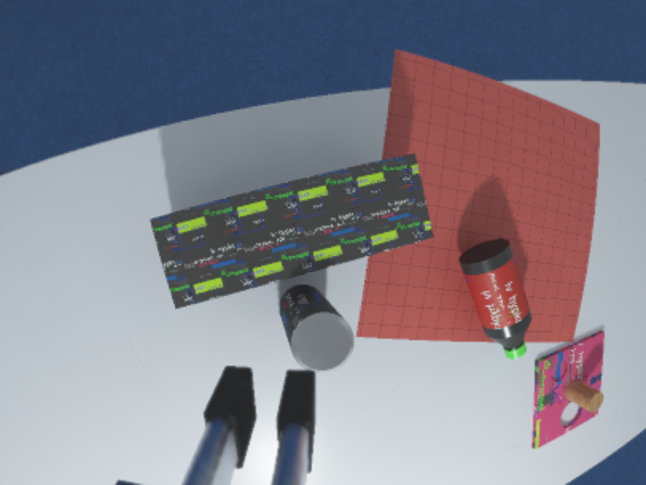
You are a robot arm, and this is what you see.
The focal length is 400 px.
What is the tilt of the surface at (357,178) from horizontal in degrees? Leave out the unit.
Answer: 0
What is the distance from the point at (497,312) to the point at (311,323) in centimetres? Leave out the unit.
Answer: 24.4
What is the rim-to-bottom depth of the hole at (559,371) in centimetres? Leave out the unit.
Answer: 0.4
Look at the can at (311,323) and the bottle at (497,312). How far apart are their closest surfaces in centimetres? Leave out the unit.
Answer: 16.2
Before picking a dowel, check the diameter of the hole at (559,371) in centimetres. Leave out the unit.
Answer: 3.5
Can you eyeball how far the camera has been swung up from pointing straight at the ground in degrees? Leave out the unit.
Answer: 11
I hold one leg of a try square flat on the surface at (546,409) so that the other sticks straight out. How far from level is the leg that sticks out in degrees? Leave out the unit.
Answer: 89
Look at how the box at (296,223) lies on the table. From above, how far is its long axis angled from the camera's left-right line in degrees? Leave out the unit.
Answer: 14
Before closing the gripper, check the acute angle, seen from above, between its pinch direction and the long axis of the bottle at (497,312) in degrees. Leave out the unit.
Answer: 64
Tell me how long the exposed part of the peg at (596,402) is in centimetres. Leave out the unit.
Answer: 5.8
